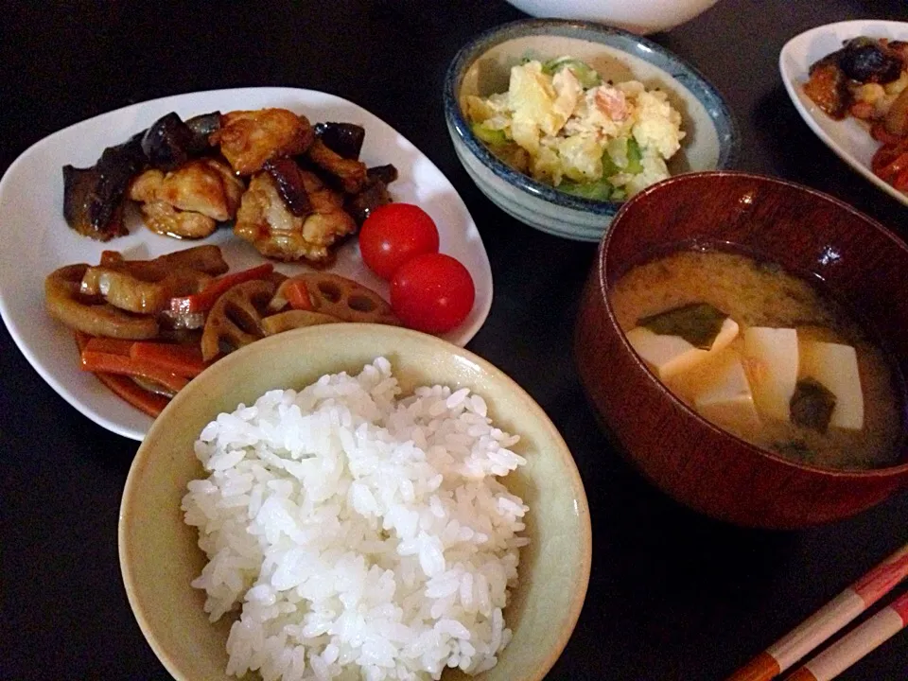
- Find the depth of the fried chicken piece seen at column 290, row 227.
- 48.3 centimeters
- Could you estimate how far the eggplant piece seen at column 102, row 190 is from the camera?
- 46.7 centimeters
- What's the camera's distance to the blue-rimmed bowl seen at column 609, row 64?
- 55.0 centimeters
- From where the camera is, is the stir-fried chicken and eggplant seen at column 234, row 183 the more distant one compared to the surface at column 730, row 58?
- no
- Is the surface at column 678, row 309 nearer to the camera than the surface at column 708, row 143, or the other way round?
- the surface at column 678, row 309
- How far from the camera would you say the surface at column 105, row 381 is?
- 42.4 centimeters
- Estimate the true distance between the blue-rimmed bowl seen at column 609, row 64 and the eggplant piece seen at column 102, row 190.
- 24.6 centimeters
